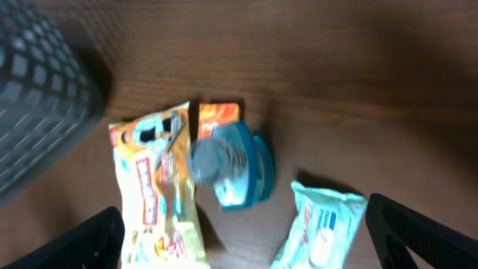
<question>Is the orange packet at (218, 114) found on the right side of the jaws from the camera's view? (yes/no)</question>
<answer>No.</answer>
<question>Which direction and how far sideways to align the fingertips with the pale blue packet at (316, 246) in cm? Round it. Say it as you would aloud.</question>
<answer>Right by eight centimetres.</answer>
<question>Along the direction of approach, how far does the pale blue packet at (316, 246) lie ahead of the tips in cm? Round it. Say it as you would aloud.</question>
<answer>Eleven centimetres.</answer>
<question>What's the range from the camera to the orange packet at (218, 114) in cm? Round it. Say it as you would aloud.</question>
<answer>Thirty centimetres.</answer>
